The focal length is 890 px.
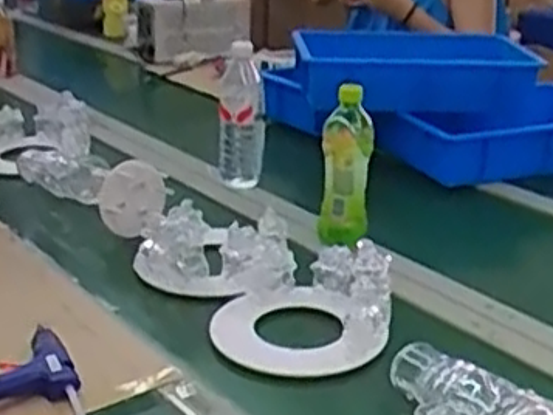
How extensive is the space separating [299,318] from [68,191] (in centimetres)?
49.8

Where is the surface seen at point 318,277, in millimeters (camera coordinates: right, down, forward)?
(49, 82, 1041)

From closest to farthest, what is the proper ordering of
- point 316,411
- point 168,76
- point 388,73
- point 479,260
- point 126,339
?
point 316,411 < point 126,339 < point 388,73 < point 479,260 < point 168,76

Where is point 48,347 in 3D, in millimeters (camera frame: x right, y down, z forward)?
(-222, 137, 881)

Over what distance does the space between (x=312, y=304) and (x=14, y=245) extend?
43.3 cm

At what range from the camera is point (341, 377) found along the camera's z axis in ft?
3.010

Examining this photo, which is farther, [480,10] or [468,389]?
[480,10]

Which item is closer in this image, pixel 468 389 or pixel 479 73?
pixel 468 389

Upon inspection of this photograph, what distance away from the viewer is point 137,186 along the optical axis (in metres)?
1.178

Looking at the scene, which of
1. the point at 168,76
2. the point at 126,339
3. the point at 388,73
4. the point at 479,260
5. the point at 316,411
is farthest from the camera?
the point at 168,76

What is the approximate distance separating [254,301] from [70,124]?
0.610 m

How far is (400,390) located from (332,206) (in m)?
0.355

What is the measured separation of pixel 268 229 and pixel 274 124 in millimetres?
613

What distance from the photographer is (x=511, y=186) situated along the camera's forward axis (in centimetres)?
152.8

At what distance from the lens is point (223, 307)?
1.030 meters

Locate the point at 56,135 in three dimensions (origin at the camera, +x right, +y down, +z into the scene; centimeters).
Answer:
(-37.6, -12.3, 154.3)

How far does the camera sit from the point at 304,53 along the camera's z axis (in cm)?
156.3

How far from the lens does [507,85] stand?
1.474 m

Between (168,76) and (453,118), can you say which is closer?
(453,118)

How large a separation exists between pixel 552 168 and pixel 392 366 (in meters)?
0.730

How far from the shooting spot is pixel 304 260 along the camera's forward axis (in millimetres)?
1047

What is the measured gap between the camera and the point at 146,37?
7.355 feet

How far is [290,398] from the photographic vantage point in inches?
35.77
